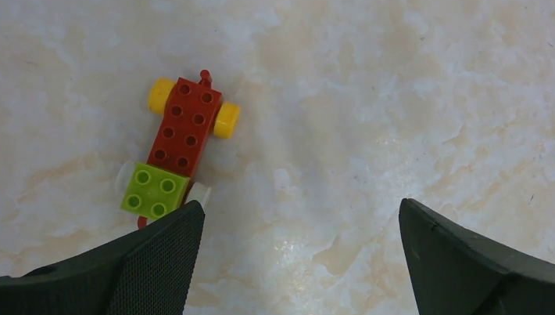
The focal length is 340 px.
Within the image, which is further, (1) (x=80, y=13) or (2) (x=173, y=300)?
(1) (x=80, y=13)

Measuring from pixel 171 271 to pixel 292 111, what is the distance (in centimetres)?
18.6

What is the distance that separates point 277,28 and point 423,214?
0.208m

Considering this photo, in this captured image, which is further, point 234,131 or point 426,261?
point 234,131

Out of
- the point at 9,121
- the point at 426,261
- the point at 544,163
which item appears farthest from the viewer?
the point at 544,163

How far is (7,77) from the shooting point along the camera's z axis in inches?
10.28

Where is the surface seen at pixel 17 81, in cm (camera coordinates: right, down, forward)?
(-19.1, -5.5, 26.2)

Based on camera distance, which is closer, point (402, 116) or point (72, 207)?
point (72, 207)

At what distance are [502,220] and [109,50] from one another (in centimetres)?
36.0

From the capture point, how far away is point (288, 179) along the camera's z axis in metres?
0.275

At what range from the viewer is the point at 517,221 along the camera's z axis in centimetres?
29.0

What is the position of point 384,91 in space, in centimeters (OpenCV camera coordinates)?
(9.1, -5.6, 28.4)

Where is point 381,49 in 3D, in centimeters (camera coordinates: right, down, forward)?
(9.0, -9.2, 28.5)

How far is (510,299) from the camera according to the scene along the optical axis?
66 mm

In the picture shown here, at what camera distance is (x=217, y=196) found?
27.0cm

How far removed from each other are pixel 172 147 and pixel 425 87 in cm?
21.4

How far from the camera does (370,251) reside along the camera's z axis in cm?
27.8

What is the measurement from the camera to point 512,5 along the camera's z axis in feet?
0.972

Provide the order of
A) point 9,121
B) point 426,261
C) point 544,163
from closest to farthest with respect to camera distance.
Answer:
point 426,261 → point 9,121 → point 544,163

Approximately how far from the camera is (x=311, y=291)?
273 millimetres

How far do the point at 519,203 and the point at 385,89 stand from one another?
163 millimetres

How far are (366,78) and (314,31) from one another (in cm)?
5.8

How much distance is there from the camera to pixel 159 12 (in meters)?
0.271
